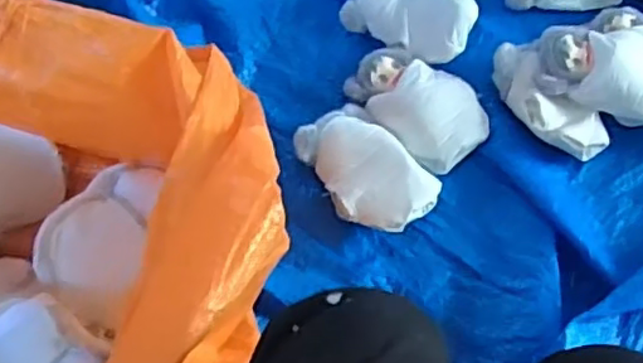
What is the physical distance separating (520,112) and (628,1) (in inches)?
11.89

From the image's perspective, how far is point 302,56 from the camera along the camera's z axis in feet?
3.320

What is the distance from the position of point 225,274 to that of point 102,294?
0.707 feet

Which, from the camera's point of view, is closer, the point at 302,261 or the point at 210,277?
the point at 210,277

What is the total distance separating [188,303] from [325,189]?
1.171ft

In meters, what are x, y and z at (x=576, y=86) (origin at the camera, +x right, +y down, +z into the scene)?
(0.330, -0.123, 0.915)

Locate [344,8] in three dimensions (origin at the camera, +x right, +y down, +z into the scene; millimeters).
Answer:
(33, -241, 1005)

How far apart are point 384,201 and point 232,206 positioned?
257 mm

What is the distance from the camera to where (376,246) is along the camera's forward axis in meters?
0.889

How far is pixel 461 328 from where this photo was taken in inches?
32.89

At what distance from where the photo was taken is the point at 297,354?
0.497 meters

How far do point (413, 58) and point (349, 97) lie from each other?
0.106 meters

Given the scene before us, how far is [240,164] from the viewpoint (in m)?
0.666

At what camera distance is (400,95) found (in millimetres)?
942

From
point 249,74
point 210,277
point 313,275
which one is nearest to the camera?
point 210,277

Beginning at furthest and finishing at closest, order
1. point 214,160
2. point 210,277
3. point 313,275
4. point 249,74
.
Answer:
1. point 249,74
2. point 313,275
3. point 214,160
4. point 210,277

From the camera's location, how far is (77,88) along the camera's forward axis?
73.4 centimetres

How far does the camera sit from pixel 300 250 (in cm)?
88.4

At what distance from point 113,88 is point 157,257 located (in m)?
0.191

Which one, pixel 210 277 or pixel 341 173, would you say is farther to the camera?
pixel 341 173

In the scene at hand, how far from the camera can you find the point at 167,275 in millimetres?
622

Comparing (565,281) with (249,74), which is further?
(249,74)

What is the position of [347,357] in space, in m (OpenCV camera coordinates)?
(0.018, 0.111, 0.474)
